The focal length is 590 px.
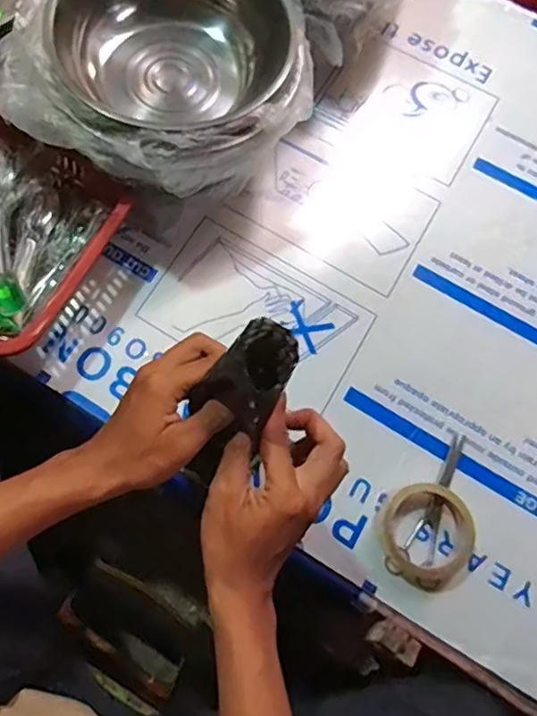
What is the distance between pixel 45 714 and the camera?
42.0cm

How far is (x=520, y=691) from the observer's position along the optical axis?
2.094 ft

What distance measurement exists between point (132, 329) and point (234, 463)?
294mm

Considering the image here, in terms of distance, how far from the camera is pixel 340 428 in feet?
2.245

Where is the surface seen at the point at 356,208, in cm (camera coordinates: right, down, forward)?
(10.9, -19.3, 76.7)

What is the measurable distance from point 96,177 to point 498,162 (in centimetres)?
52.0

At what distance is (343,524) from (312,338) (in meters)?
0.211

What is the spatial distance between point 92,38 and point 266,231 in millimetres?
298

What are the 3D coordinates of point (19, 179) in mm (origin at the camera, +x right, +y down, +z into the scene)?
(-291, -209, 646)

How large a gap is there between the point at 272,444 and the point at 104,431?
12.8cm

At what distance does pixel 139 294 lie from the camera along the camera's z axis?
0.687 m

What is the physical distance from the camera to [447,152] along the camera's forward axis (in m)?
0.800

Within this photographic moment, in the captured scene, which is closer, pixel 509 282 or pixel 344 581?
pixel 344 581

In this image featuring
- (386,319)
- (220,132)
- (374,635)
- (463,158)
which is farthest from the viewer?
(463,158)

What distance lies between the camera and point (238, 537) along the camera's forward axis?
41.7 cm

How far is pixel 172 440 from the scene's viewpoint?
0.422 metres

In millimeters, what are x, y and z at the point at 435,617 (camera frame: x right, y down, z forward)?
(167, 265, 644)

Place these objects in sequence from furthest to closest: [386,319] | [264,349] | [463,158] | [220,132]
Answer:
[463,158] > [386,319] > [220,132] > [264,349]

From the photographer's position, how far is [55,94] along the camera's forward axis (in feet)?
1.862

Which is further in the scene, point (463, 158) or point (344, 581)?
point (463, 158)

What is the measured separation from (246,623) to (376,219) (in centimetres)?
52.6

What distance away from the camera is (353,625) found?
0.750m

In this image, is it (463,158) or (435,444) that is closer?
(435,444)
